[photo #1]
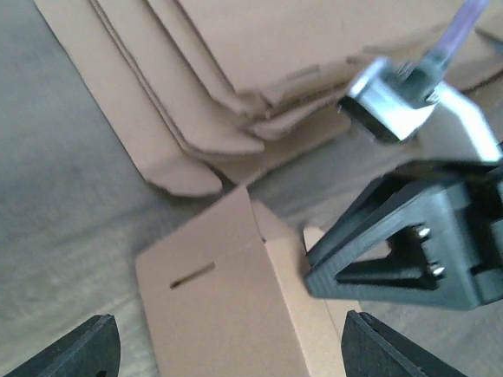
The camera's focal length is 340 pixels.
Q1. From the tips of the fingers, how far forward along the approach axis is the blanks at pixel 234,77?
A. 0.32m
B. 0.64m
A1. A. 0.32m

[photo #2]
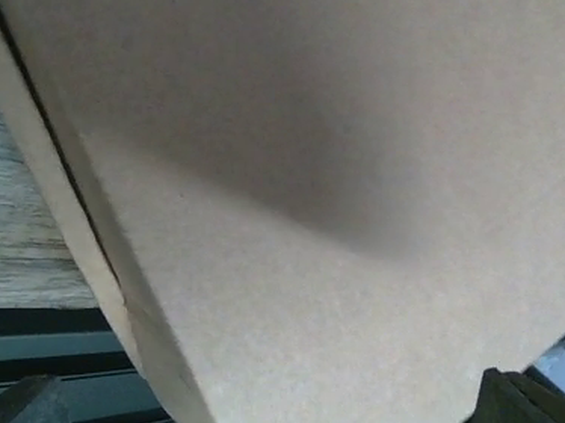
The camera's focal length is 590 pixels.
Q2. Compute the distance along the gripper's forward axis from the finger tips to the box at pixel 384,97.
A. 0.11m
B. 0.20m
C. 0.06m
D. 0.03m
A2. D. 0.03m

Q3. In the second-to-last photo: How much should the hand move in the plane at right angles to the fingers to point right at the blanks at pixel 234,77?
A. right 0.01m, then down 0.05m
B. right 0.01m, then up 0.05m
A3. B. right 0.01m, then up 0.05m

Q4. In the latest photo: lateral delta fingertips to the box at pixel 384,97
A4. Right 0.02m

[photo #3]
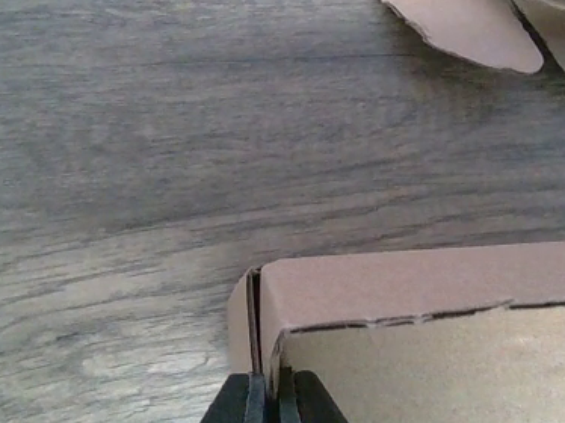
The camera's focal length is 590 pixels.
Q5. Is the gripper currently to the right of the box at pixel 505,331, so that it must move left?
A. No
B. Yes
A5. A. No

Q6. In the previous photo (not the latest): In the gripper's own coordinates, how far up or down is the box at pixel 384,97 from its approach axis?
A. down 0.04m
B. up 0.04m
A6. B. up 0.04m

